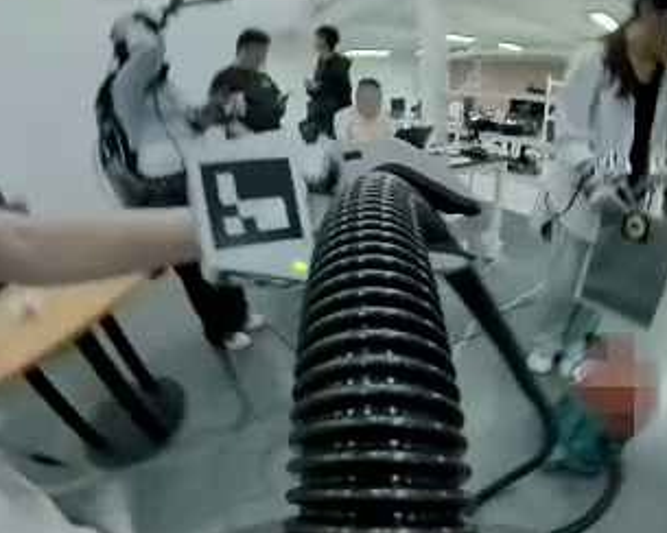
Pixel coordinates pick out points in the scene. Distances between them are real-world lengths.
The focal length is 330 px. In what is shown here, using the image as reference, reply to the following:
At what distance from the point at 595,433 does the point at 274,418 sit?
1249 millimetres

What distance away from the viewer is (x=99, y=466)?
1186 mm

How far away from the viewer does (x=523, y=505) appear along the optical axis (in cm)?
81.0

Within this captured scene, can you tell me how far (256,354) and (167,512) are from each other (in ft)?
2.92

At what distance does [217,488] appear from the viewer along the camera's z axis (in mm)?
1041

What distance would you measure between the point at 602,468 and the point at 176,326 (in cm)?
240.8

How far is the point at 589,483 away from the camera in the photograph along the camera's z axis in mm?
806

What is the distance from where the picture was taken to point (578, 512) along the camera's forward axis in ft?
2.39

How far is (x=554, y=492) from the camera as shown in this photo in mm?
819

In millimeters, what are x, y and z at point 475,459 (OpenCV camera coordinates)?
(523, 703, 1010)

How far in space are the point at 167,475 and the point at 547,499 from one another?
1481 millimetres

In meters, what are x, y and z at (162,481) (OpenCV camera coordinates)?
(-0.722, 0.807, 1.092)

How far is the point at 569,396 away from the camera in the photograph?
900 millimetres

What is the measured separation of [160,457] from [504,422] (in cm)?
147.0

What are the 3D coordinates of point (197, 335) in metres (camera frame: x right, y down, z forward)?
(-0.830, 0.386, 1.954)

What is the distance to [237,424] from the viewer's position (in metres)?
1.31

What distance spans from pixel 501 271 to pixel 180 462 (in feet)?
7.33

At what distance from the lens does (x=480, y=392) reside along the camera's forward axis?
50.63 inches
